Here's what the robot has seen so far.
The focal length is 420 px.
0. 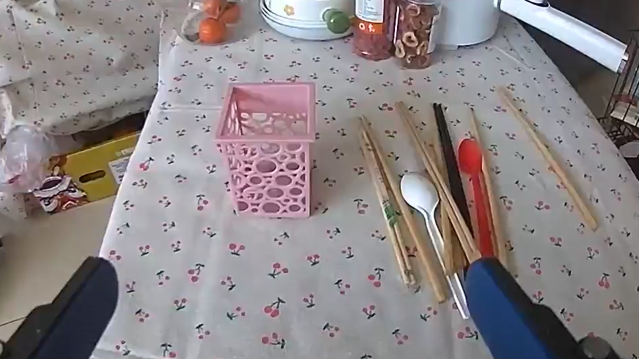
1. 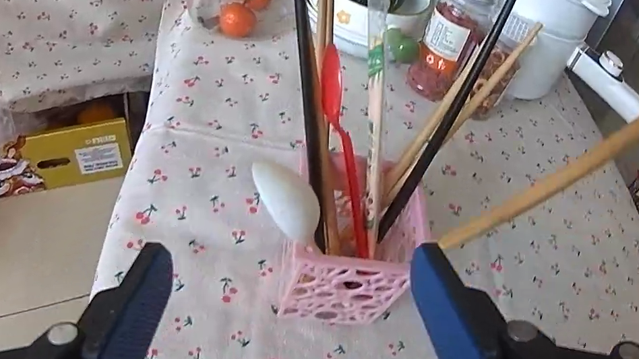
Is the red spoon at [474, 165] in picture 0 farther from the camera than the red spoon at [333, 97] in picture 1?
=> Yep
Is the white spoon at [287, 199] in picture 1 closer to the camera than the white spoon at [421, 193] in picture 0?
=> Yep
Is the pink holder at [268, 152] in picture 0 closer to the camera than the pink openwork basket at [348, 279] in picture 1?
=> Nope
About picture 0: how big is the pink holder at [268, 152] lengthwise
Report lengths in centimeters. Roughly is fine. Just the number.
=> 12
